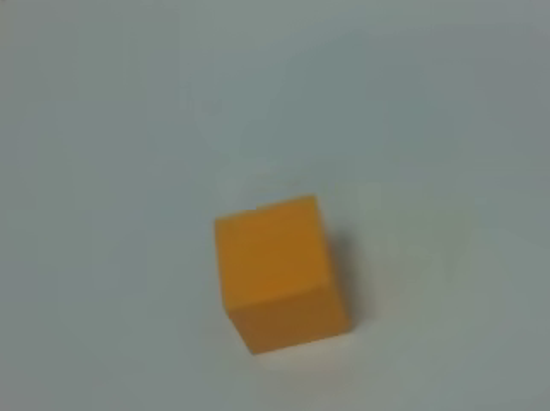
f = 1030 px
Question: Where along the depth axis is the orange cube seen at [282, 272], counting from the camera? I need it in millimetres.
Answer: About 324 mm

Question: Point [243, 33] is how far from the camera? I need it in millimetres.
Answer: About 438 mm

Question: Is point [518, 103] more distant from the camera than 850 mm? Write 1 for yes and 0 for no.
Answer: 0

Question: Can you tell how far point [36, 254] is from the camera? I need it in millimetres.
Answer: About 387 mm

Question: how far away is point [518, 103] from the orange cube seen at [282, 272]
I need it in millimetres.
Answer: About 125 mm

